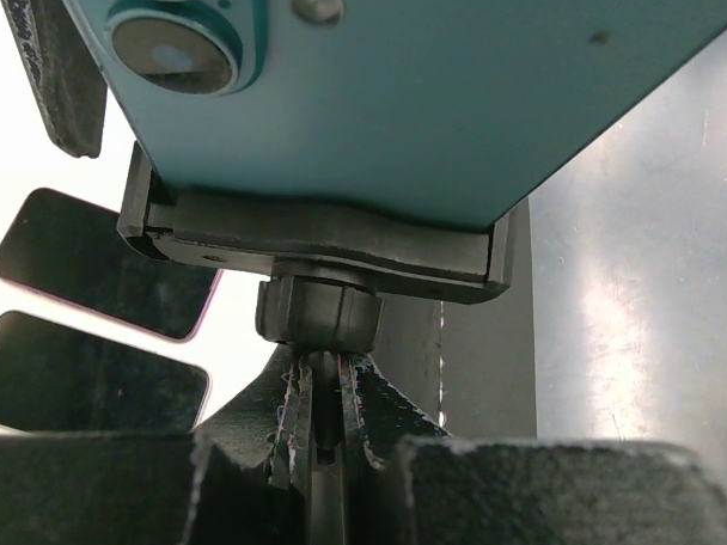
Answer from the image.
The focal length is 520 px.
**what depth is the phone stand seen at (311, 234) at
Use mm.**
102 millimetres.

**What is the depth value of the teal phone seen at (443, 97)? Use mm.**
69 millimetres.

**Quick sanity check: the spot at (414, 249) more than 52 millimetres out from the camera?**
Yep.

**Quick one: depth of the spot at (393, 434)? Use mm.**
77 millimetres.

